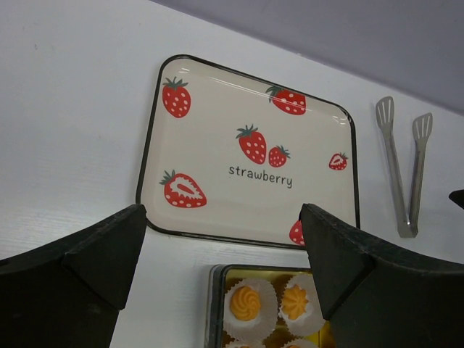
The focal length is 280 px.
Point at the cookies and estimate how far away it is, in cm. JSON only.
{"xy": [245, 303], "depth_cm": 35.9}
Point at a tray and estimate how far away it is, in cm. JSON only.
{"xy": [217, 116], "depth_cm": 43.1}
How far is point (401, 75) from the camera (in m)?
0.581
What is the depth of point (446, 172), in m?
0.611
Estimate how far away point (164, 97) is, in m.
0.404
